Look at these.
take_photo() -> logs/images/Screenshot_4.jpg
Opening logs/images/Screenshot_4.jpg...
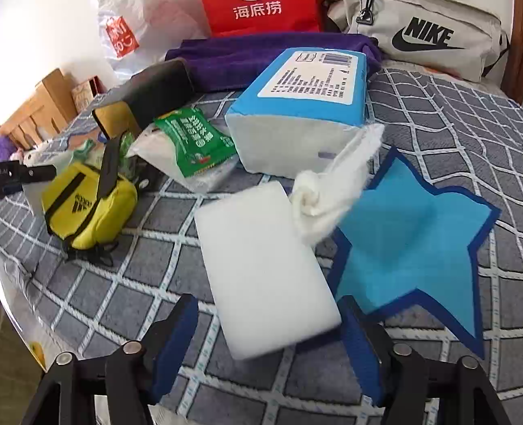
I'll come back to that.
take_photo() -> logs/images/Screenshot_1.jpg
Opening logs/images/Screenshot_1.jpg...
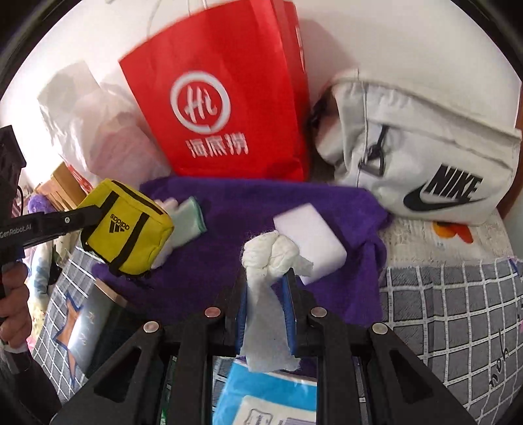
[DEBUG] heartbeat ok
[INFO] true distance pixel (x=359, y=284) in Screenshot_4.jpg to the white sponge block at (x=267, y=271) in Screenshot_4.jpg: 5.5 centimeters
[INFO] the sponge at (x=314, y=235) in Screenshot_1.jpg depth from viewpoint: 20.6 centimeters
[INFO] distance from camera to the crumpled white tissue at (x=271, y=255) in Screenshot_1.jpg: 11.5 centimeters
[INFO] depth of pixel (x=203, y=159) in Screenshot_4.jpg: 19.6 centimeters
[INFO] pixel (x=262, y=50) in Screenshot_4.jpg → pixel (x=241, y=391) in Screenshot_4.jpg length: 49.5 centimeters
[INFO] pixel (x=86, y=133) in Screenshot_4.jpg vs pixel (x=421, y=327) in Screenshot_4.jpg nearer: pixel (x=421, y=327) in Screenshot_4.jpg
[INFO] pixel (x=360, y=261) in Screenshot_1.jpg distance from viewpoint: 18.4 centimeters
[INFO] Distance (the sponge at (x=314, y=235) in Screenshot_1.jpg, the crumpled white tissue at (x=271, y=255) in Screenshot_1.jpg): 10.2 centimeters
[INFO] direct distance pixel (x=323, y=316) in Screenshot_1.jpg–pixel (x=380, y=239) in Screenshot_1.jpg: 14.5 centimeters
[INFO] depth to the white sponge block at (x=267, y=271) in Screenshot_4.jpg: 10.8 centimeters
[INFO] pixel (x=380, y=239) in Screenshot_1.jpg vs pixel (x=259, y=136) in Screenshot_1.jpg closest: pixel (x=380, y=239) in Screenshot_1.jpg
